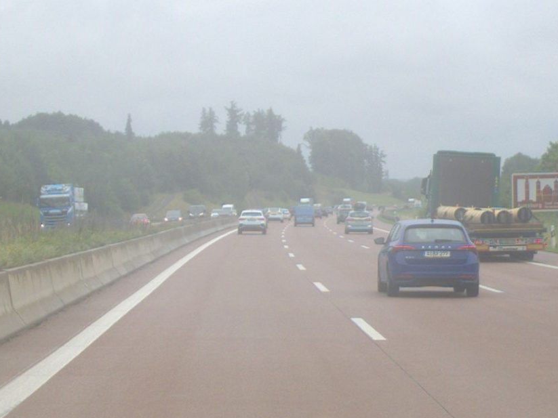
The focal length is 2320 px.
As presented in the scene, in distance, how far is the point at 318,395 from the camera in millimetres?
19773

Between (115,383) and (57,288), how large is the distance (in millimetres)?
13485

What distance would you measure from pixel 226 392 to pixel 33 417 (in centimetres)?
293

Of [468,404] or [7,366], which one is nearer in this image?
[468,404]

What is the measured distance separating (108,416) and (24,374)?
15.2 feet

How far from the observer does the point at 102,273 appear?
145 ft

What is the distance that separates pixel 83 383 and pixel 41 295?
428 inches

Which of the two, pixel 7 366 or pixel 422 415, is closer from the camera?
pixel 422 415

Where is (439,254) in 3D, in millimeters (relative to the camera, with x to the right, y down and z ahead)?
(2892, 813, 41938)

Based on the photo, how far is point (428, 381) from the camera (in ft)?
71.3

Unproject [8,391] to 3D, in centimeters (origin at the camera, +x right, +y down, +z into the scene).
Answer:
(-237, 159, 2035)

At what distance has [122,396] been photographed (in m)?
19.6

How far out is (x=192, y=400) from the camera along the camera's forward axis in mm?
19408

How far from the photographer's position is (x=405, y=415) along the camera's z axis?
18027mm

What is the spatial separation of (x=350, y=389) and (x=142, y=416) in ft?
10.6

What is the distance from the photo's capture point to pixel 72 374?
22.5 meters

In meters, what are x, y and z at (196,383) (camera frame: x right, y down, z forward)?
(-0.76, 1.60, 21.36)

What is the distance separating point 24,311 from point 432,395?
11.0m

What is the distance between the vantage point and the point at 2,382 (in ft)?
70.2

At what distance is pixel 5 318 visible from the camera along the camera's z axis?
27374mm
